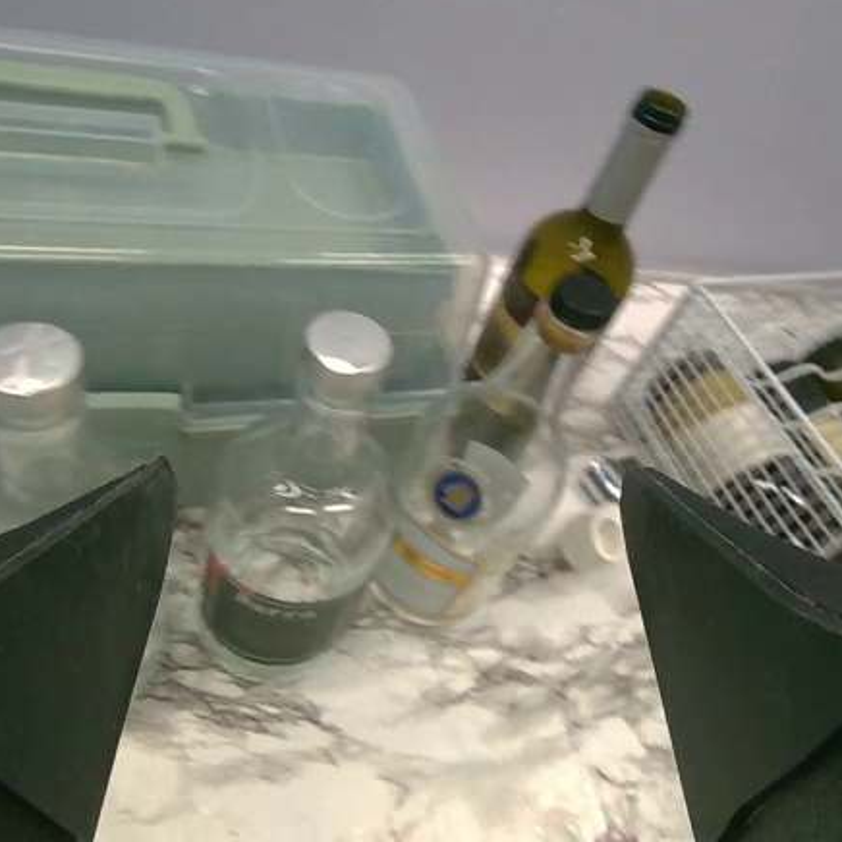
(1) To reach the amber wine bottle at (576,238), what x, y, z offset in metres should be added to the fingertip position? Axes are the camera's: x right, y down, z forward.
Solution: (0.091, -0.105, 0.288)
